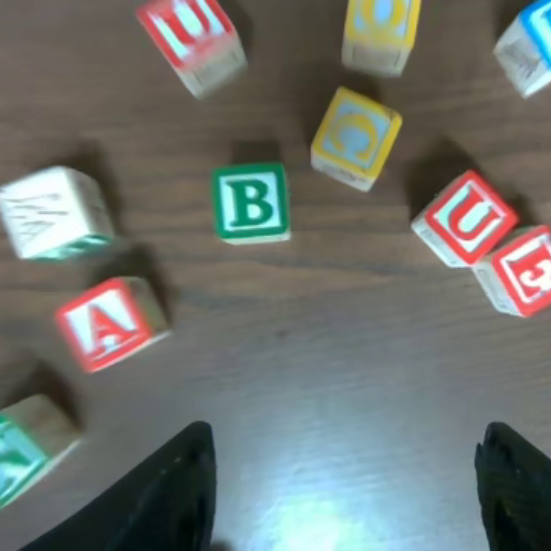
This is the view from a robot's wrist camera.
Q: Does the TCP fall short of the small wooden letter cube at (466, 222) after 20 cm along its heading? Write 1 for yes and 0 for no.
A: 0
Q: As the gripper's camera sees it, which way, up or down, to aim at the cow cube at (371, 37)? Answer in a sentence.
A: For pointing at the cow cube at (371, 37), the required shift in the wrist image is up.
Q: how far do I still have to push forward to be even with the red-edged cube at (527, 274)
Answer in a sentence.
A: To be level with the red-edged cube at (527, 274), the gripper must still advance 11.8 cm.
Q: What translation, sideways and vertical only, points the jaws at the small wooden letter cube at (466, 222)? Answer in a sentence.
A: To face the small wooden letter cube at (466, 222) head-on, the hand should translate 5.2 cm to the right and 0.1 cm up.
